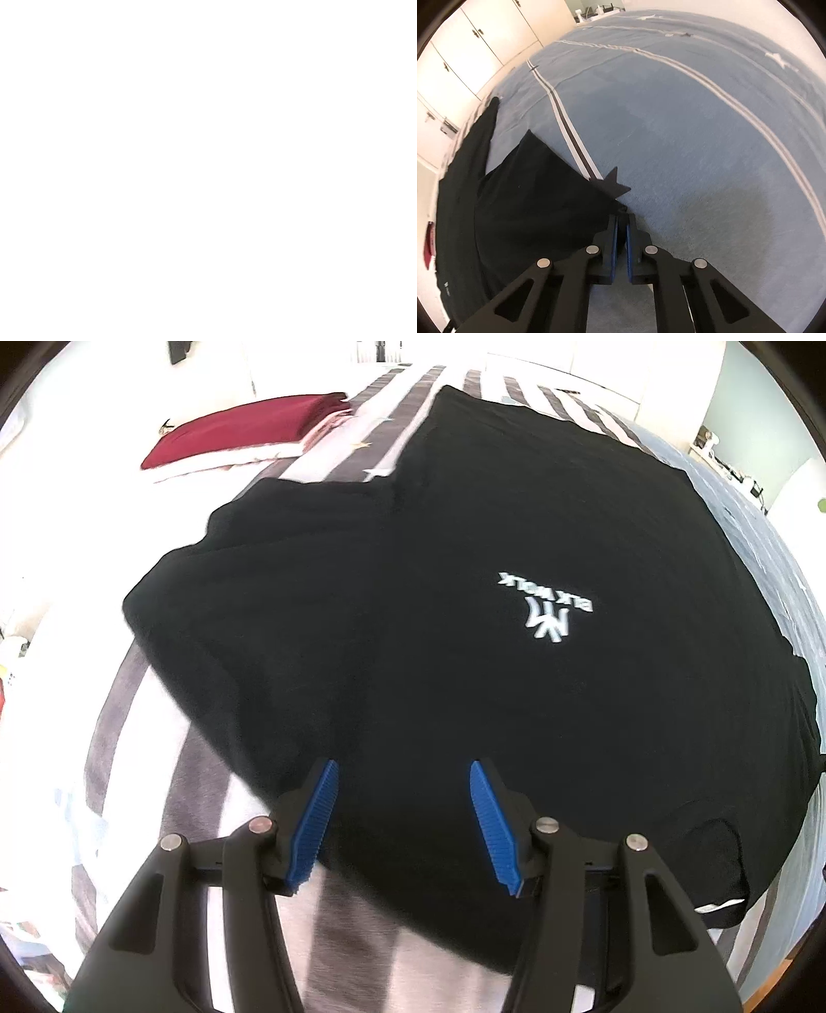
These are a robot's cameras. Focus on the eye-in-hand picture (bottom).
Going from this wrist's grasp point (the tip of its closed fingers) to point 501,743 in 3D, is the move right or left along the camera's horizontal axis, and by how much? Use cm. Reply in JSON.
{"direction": "right", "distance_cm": 4.1}

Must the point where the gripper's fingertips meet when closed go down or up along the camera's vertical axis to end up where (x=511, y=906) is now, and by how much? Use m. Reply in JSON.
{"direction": "down", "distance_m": 0.054}

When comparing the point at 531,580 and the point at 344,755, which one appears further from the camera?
the point at 531,580

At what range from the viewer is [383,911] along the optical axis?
103mm

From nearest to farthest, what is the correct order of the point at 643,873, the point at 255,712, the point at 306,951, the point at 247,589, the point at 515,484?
the point at 643,873 → the point at 306,951 → the point at 255,712 → the point at 247,589 → the point at 515,484

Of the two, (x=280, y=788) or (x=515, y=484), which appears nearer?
(x=280, y=788)

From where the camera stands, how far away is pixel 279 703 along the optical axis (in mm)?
136

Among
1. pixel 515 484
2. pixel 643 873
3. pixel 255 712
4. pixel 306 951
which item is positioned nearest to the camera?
pixel 643 873

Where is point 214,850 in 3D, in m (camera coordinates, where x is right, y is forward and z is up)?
(-0.049, 0.064, -0.042)

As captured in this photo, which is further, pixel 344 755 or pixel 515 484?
pixel 515 484

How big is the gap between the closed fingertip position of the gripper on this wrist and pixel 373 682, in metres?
0.041

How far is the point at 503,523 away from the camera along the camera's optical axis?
0.192 m

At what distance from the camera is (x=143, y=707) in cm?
13.8

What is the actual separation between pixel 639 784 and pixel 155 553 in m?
0.368

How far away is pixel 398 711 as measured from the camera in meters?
0.137

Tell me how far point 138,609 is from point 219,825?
159 millimetres

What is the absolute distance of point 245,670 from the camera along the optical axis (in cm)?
14.2

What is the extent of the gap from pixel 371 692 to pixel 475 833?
7.4cm

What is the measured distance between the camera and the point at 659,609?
16.6 cm

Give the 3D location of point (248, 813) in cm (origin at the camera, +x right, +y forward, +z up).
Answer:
(-6.7, 11.9, -5.4)

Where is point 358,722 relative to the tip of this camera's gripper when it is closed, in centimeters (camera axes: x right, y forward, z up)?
(-2.0, 0.4, 2.0)

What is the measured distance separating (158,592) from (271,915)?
0.216m

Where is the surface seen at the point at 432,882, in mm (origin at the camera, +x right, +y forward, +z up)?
(11, 108, -76)

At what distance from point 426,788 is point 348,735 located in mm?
39

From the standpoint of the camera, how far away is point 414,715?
0.137 m

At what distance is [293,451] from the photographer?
246 millimetres

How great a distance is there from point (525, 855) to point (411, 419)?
41.8cm
